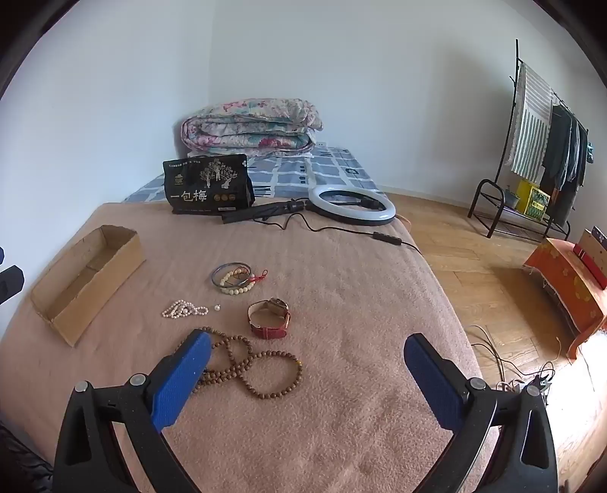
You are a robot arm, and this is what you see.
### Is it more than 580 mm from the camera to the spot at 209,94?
Yep

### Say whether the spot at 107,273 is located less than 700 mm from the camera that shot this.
Yep

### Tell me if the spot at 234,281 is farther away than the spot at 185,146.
Nope

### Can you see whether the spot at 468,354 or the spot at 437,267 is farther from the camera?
The spot at 437,267

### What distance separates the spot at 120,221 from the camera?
516 mm

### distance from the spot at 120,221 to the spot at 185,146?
856 mm

